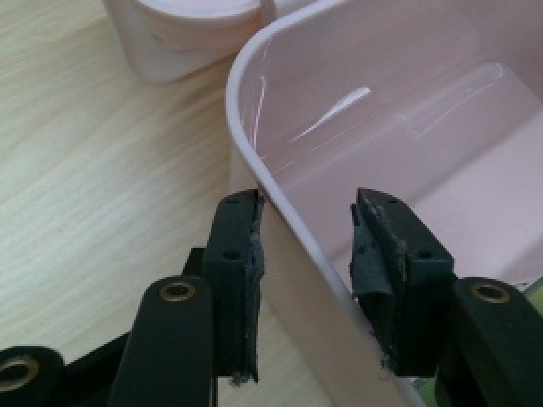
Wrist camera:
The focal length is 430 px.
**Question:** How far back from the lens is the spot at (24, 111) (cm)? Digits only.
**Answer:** 22.4

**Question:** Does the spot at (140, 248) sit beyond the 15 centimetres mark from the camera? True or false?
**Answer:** True

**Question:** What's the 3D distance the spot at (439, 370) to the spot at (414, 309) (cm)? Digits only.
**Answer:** 1.2

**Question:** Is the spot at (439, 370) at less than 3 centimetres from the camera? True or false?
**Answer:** False

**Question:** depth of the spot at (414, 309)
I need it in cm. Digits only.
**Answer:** 7.8

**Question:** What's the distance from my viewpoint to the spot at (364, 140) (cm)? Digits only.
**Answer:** 23.8

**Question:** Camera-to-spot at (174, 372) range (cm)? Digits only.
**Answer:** 5.5

